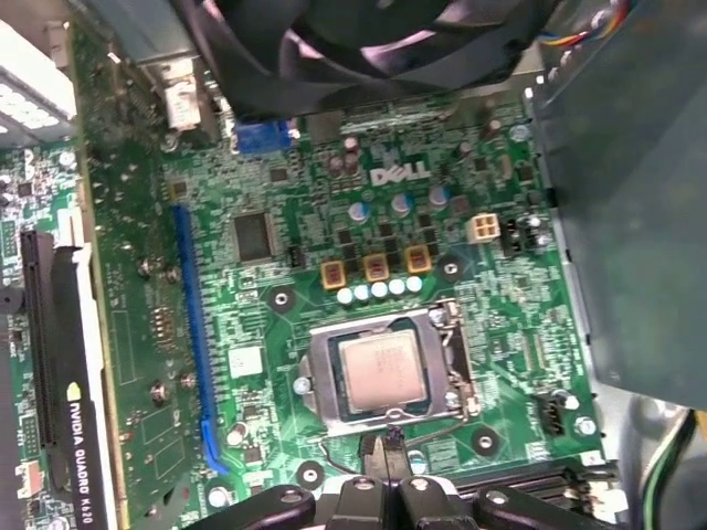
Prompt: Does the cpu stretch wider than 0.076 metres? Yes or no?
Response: No

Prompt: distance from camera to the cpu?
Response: Approximately 0.180 metres.

